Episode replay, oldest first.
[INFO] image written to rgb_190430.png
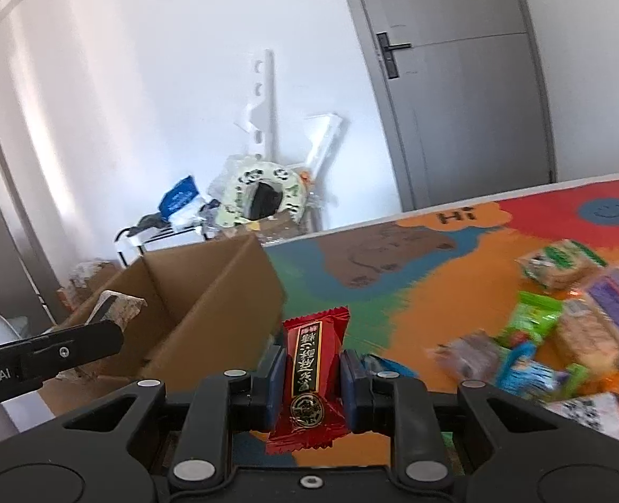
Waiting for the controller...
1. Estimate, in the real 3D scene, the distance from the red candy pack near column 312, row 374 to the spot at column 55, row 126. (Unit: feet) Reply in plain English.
The distance is about 9.1 feet.
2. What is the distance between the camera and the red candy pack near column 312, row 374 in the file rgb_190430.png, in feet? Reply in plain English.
The depth is 0.4 feet.
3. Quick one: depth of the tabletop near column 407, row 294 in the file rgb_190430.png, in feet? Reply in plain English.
Approximately 1.3 feet.
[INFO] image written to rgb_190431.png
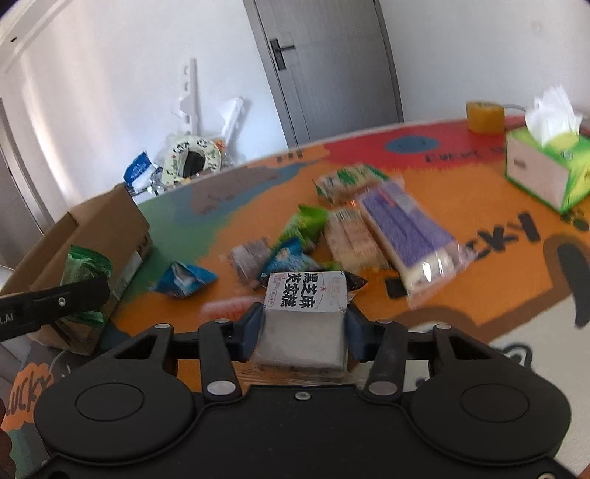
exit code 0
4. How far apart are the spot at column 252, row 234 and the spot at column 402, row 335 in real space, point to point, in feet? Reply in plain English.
About 0.8 feet apart.
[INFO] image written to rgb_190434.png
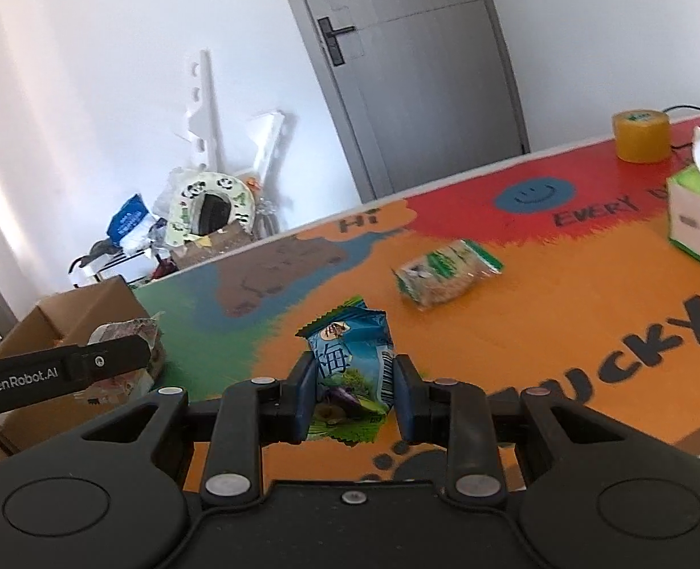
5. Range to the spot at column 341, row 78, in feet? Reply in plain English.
Its depth is about 5.8 feet.
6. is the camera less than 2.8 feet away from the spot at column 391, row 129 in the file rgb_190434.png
Nope
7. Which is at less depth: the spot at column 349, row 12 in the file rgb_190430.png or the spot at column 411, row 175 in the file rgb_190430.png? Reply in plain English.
The spot at column 349, row 12 in the file rgb_190430.png is closest.
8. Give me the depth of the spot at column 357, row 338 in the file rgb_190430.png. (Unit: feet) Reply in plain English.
I'd estimate 1.2 feet.
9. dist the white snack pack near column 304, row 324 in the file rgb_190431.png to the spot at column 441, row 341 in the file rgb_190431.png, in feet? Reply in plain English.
Straight line: 0.2 feet.
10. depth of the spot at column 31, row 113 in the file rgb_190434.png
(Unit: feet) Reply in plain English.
The depth is 5.7 feet.
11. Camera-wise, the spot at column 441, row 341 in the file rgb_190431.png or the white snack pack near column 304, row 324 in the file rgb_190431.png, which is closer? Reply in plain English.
The closer one is the spot at column 441, row 341 in the file rgb_190431.png.
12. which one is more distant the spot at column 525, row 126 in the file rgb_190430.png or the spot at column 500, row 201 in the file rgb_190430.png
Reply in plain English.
Farther: the spot at column 525, row 126 in the file rgb_190430.png
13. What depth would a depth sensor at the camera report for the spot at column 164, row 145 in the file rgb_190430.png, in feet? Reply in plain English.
About 6.9 feet.
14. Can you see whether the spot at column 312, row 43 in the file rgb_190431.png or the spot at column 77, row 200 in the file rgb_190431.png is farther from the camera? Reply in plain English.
the spot at column 77, row 200 in the file rgb_190431.png
